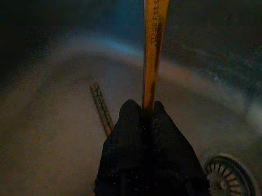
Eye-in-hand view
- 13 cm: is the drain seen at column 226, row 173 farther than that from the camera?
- Yes
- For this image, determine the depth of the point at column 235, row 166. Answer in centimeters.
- I'd say 26.0 cm.
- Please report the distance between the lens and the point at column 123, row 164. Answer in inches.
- The camera is 2.2 in from the point at column 123, row 164.
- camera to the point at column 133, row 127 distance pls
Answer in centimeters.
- 6.9 cm from the camera.
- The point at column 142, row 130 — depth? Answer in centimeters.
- 6.9 cm from the camera.
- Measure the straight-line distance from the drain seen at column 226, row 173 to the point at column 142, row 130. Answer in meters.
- I'd say 0.259 m.
